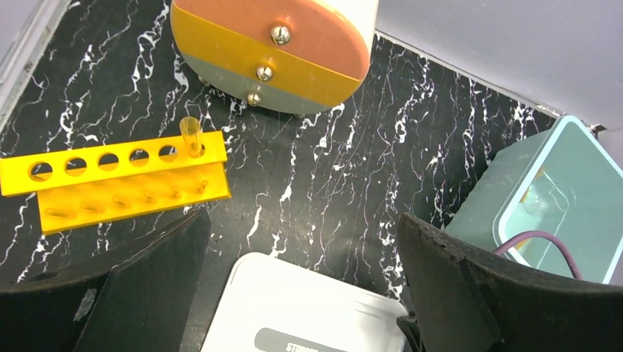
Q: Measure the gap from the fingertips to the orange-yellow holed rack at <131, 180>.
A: 0.326 metres
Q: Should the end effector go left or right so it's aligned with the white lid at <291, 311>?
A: Left
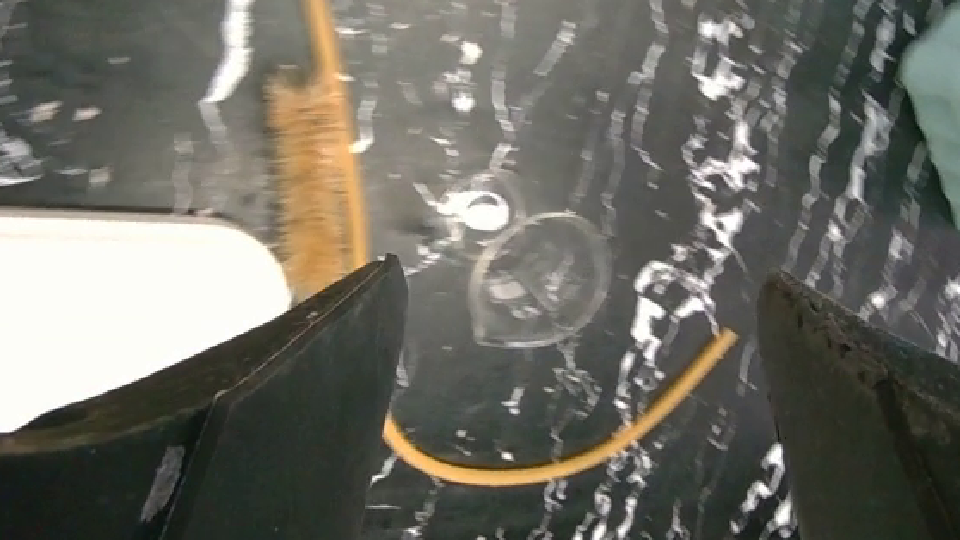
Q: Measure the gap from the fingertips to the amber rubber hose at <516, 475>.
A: 0.293 metres
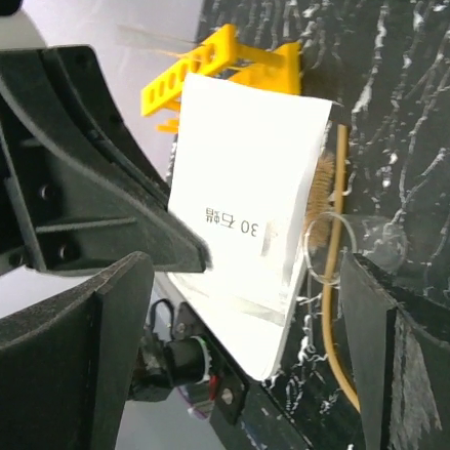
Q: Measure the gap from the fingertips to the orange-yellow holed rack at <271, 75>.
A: 0.394 metres
